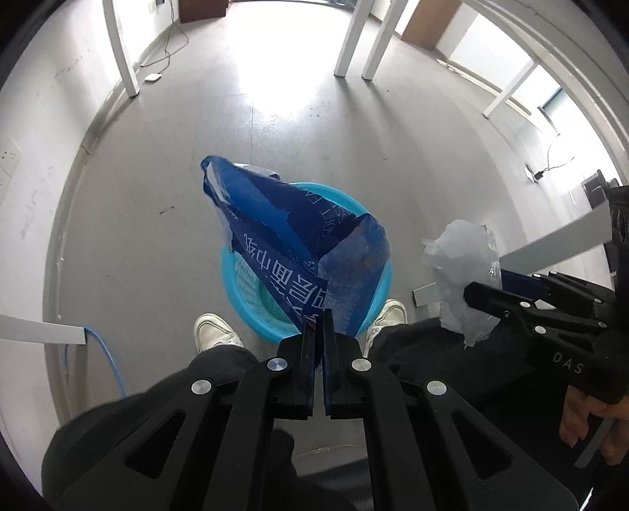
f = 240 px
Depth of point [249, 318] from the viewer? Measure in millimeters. about 321 mm
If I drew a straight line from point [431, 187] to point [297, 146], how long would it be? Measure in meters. about 0.512 m
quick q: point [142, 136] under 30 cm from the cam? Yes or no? no
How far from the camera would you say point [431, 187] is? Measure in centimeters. about 80.6 cm
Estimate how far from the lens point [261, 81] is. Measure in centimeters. about 82.4 cm
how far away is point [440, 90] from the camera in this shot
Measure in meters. about 1.143 m
